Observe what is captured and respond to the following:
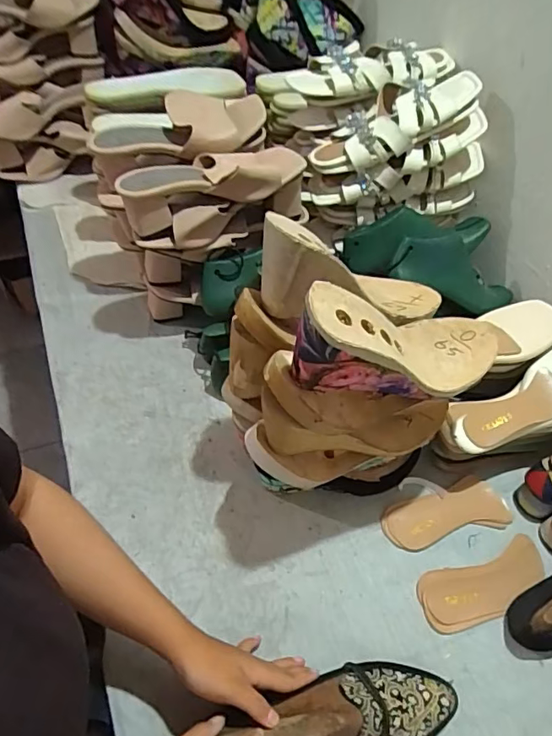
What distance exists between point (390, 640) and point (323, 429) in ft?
0.885

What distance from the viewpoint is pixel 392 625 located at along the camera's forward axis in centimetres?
55.3

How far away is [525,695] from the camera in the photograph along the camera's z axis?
513mm

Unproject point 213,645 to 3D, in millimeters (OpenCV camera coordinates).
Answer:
(-56, 250, 442)

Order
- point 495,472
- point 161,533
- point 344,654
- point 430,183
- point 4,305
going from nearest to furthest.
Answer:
point 344,654 < point 161,533 < point 495,472 < point 430,183 < point 4,305

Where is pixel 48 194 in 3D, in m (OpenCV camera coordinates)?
(-0.416, -0.314, 0.981)

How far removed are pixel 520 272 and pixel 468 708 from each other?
603 mm

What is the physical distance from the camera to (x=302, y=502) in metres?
0.643

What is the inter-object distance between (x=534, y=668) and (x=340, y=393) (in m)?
0.379

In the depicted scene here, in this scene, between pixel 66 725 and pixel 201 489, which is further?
pixel 201 489

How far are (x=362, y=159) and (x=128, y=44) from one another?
1.568 feet

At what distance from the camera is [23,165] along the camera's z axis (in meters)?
0.956

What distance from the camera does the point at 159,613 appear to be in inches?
17.05

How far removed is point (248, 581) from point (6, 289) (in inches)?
58.46

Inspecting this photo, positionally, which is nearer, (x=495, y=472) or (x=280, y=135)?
(x=495, y=472)

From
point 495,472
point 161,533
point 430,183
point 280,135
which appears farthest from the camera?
point 280,135

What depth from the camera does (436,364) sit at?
1.657ft

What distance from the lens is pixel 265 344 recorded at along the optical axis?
0.500 meters

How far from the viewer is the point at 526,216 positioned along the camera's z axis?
2.497 feet

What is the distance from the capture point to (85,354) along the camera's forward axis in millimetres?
763

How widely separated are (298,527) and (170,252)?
0.389 meters

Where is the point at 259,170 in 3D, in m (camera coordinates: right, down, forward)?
(-0.019, -0.243, 0.661)

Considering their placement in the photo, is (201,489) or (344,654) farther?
(201,489)
